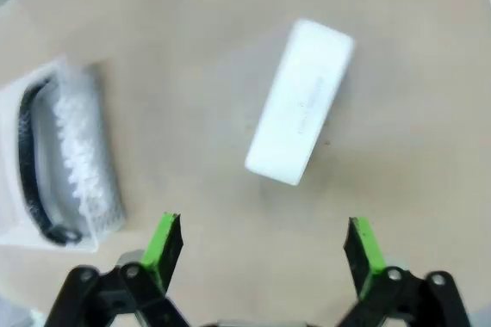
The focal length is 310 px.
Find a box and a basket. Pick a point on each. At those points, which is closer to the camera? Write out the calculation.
Box: at (300, 112), depth ~ 23.7 cm
Basket: at (90, 164), depth ~ 32.6 cm
Depths: 23.7 < 32.6
Closer: box
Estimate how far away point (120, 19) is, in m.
0.349
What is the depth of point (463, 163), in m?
0.266
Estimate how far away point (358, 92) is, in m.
0.289
